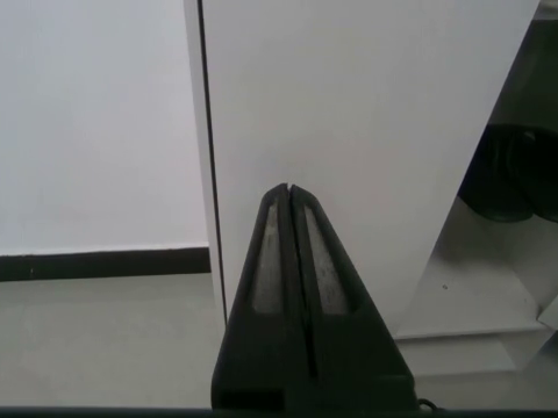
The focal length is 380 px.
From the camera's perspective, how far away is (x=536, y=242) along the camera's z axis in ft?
1.97

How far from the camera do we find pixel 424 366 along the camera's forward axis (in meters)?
0.65

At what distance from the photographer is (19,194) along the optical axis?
63.5 cm

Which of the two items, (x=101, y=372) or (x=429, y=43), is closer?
(x=429, y=43)

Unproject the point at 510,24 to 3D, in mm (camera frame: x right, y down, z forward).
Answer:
(164, -131, 280)

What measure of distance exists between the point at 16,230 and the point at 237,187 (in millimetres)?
579

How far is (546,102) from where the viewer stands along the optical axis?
58.4cm

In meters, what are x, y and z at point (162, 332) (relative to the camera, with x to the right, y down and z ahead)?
(-0.215, 0.227, 0.683)

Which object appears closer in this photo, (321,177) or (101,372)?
(321,177)

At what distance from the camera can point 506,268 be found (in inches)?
25.74

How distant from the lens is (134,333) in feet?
2.22

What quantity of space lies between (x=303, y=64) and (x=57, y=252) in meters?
0.66

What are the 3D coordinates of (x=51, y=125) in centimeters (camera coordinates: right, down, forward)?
(-35.1, -12.8, 56.7)

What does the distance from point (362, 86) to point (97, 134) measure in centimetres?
45.5

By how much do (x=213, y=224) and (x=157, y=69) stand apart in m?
0.30

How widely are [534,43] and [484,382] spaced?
547 mm

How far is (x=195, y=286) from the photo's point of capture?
76.0 centimetres

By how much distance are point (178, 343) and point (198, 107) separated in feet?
1.71

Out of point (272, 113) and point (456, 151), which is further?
point (456, 151)

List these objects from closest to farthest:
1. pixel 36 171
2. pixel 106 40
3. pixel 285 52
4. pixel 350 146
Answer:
pixel 285 52, pixel 350 146, pixel 106 40, pixel 36 171

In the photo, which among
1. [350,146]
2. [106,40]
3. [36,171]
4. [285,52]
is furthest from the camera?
[36,171]

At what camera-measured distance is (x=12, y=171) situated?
0.61 m

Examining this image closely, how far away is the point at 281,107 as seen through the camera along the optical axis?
290 millimetres
